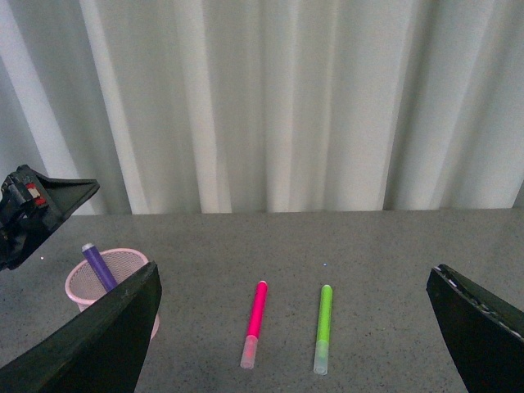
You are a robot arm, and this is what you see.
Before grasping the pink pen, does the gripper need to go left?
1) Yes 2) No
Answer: 1)
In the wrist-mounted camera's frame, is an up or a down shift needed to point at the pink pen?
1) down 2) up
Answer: 1)
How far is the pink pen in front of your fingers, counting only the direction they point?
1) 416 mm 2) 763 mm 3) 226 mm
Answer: 3)
